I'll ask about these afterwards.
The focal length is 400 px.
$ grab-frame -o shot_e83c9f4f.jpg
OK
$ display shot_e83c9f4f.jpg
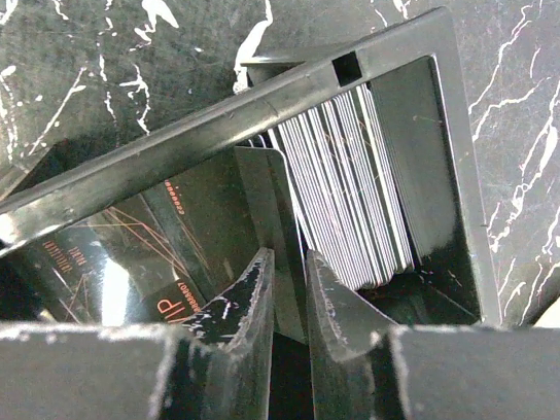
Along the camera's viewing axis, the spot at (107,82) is 0.152 meters out.
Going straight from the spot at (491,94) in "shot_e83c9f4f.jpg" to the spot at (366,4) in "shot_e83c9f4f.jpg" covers 0.092 meters.
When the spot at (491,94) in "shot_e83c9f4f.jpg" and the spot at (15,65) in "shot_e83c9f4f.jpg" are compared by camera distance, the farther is the spot at (491,94) in "shot_e83c9f4f.jpg".
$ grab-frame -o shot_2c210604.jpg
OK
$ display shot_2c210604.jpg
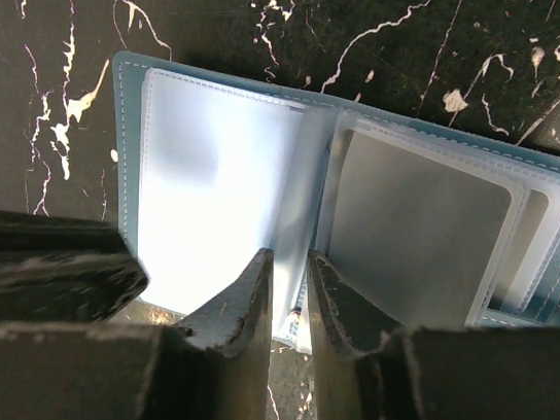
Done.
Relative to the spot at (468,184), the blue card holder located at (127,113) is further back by 0.040 meters.
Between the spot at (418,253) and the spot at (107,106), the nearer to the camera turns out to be the spot at (418,253).
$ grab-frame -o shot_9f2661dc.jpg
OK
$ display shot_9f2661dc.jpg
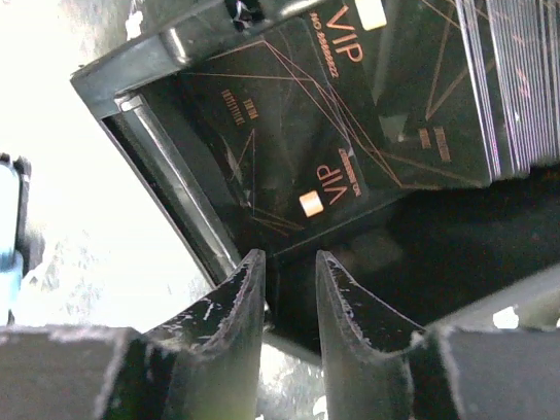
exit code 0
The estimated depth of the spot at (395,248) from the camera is 0.171 meters.
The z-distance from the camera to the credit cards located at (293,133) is 0.167 meters.
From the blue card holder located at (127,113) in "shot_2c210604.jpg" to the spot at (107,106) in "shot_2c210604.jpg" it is 0.027 meters.
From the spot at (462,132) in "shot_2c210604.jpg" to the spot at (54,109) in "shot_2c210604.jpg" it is 0.168 meters.
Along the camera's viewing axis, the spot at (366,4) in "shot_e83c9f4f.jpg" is 0.176 meters out.
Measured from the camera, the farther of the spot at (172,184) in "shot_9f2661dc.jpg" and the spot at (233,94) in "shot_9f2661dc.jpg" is the spot at (233,94) in "shot_9f2661dc.jpg".
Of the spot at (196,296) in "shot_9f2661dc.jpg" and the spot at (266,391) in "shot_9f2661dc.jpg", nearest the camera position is the spot at (196,296) in "shot_9f2661dc.jpg".
